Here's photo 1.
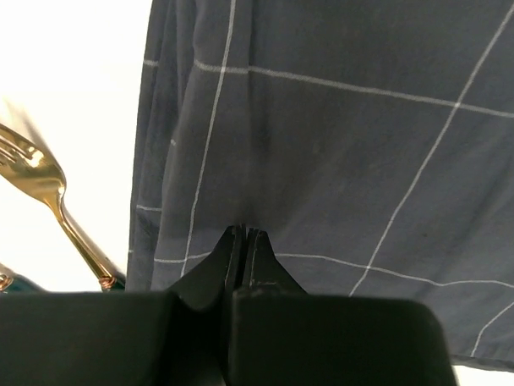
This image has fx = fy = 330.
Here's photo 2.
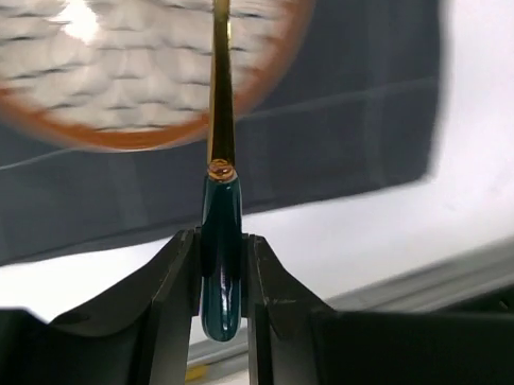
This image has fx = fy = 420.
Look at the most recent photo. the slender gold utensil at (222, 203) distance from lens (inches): 5.1
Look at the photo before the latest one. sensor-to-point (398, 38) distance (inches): 4.4
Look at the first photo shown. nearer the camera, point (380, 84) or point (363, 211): point (380, 84)
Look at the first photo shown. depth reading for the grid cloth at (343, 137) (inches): 5.1
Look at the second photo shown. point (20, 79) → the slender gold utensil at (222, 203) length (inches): 6.5
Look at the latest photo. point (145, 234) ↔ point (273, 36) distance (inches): 6.3
